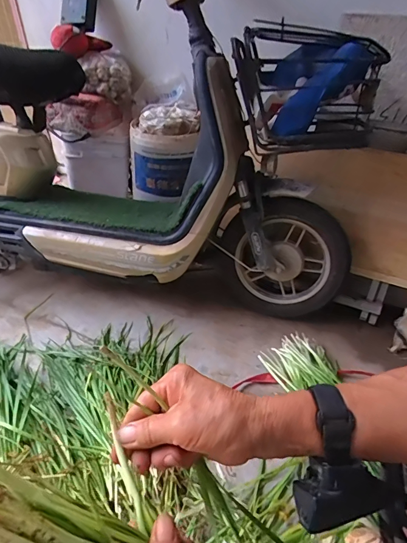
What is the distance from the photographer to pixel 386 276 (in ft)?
3.471

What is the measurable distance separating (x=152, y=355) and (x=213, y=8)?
1.138 m

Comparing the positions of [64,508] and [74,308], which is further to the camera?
[74,308]

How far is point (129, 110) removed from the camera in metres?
1.354

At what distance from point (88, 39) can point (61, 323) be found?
35.84 inches

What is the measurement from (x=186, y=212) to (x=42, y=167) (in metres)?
0.444

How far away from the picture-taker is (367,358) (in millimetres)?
1022

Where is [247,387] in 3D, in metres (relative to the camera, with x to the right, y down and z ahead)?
(0.111, 0.291, 0.934)

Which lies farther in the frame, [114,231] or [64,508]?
[114,231]

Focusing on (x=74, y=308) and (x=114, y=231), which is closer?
(x=114, y=231)

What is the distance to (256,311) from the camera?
44.74 inches

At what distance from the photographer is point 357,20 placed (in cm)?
101.3

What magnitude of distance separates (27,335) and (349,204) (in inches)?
38.49

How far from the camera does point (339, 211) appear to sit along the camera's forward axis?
41.81 inches

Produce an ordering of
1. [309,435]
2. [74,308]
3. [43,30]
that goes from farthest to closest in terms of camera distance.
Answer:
[43,30], [74,308], [309,435]

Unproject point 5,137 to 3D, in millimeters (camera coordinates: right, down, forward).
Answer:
(-517, -349, 968)

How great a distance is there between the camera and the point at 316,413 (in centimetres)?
29.1

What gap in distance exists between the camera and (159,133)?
115.8cm

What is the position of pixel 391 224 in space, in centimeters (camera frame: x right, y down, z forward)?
(52.1, -13.1, 103.0)

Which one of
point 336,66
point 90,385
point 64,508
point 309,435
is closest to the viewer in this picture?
point 64,508

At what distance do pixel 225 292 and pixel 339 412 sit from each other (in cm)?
89.0

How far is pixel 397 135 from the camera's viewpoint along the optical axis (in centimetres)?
103.3

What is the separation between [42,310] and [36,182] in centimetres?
37.7
